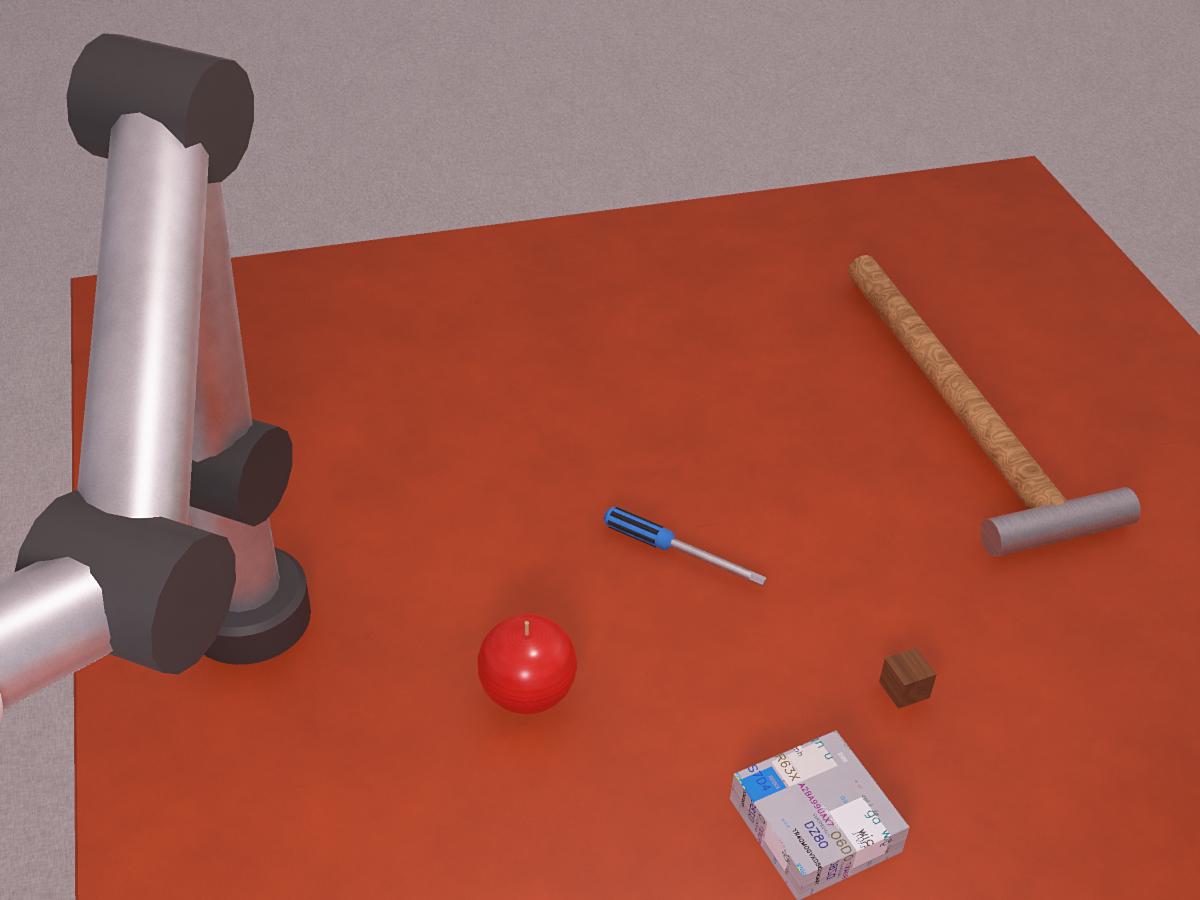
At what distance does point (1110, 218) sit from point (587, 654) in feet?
7.779

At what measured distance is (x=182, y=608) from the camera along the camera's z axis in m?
0.580

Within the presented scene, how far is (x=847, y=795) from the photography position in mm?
823

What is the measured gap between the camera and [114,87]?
678mm

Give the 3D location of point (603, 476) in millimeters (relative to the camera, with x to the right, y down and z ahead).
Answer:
(3, 19, 1051)

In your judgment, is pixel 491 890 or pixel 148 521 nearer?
pixel 148 521

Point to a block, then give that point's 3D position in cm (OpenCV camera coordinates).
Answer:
(907, 678), at (18.9, 14.0, 89.2)

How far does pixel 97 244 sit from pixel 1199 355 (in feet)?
7.233

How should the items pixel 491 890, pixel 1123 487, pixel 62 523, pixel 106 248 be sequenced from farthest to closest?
1. pixel 1123 487
2. pixel 491 890
3. pixel 106 248
4. pixel 62 523

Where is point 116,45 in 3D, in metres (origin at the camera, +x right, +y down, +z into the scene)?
(-0.229, -0.192, 0.689)

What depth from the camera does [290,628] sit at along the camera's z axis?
2.990 feet

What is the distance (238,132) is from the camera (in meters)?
0.713

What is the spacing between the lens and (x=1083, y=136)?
3.208 m

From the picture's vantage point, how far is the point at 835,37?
11.563 feet

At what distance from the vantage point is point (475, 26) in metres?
3.515

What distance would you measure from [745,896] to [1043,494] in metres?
0.378

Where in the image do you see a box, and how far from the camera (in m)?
[818,814], 0.813 m

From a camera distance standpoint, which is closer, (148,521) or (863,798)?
(148,521)

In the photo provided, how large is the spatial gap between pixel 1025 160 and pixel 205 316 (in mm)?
904
